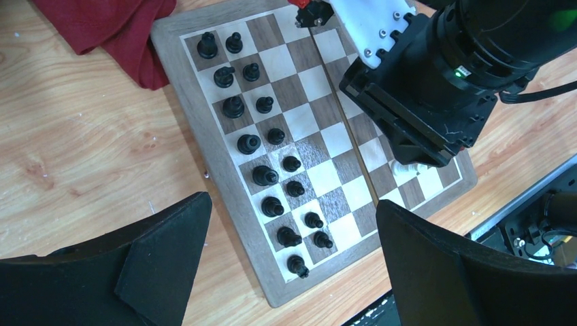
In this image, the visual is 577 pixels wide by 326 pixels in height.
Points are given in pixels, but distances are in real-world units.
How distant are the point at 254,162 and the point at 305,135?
58 millimetres

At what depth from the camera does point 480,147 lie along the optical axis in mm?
403

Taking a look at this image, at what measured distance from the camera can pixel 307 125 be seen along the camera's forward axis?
0.295 metres

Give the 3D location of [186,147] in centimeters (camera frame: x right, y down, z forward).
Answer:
(-10.4, -1.8, 28.4)

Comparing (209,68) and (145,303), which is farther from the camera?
(209,68)

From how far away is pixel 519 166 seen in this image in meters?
0.426

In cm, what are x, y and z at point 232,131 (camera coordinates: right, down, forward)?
(-5.7, -3.2, 27.2)

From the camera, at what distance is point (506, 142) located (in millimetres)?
418

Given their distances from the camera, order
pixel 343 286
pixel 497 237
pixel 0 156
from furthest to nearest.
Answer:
pixel 497 237 → pixel 343 286 → pixel 0 156

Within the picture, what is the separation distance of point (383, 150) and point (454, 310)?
258 millimetres

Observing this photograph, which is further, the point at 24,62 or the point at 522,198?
the point at 522,198

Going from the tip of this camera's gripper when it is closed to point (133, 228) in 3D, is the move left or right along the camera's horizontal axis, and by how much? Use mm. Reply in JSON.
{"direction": "left", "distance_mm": 52}

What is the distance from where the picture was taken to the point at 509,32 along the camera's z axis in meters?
0.127

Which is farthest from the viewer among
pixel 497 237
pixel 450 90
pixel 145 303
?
pixel 497 237

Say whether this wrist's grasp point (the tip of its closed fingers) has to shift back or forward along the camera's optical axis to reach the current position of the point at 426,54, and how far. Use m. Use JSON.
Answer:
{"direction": "forward", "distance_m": 0.019}

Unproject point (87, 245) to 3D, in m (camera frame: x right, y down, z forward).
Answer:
(-0.057, 0.022, 0.080)

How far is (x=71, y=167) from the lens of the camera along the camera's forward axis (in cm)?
25.4

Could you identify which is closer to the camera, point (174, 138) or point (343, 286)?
point (174, 138)

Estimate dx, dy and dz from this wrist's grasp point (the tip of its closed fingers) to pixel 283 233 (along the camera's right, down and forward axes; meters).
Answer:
(-0.009, 0.046, 0.129)

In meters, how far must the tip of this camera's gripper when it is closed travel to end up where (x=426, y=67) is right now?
0.112

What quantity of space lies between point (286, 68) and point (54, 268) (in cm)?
26.3

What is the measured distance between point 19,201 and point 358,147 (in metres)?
0.310

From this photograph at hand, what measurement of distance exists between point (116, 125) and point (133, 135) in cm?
1.6

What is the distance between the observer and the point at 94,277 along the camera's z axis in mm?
64

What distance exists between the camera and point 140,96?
0.272m

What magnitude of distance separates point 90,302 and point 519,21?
17.6cm

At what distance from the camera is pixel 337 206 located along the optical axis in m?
0.305
